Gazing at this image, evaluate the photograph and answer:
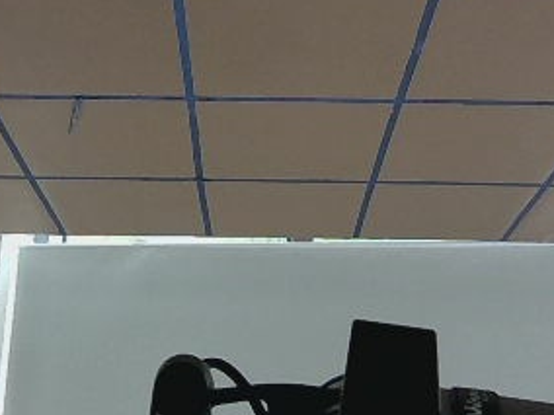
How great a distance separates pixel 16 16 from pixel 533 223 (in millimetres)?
869

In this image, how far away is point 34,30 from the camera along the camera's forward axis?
0.914 m

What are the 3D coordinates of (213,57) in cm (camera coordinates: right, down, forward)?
(-6.7, -15.8, 96.6)

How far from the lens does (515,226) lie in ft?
4.741

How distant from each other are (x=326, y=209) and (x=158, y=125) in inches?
13.99

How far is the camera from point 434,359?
0.896 ft

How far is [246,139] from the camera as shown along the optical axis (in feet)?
3.768

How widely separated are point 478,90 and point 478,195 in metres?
0.319

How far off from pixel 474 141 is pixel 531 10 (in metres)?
0.287

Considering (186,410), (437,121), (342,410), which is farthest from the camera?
(437,121)

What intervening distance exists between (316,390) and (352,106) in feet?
2.453

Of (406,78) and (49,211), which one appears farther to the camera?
(49,211)

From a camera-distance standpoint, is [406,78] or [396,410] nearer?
[396,410]

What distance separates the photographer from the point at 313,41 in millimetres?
938

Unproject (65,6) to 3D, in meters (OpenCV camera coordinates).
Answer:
(-0.203, -0.193, 0.874)

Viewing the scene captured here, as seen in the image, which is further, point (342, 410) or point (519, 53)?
point (519, 53)

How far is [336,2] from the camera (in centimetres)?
87.2

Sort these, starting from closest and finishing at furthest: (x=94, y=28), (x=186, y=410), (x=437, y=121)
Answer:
(x=186, y=410) < (x=94, y=28) < (x=437, y=121)

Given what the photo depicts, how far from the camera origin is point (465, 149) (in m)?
1.175

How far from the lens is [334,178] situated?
4.140 feet

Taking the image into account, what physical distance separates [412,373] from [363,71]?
756 millimetres

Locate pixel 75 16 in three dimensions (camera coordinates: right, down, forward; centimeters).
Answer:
(-19.8, -18.7, 89.2)

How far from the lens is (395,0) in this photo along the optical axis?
874 mm
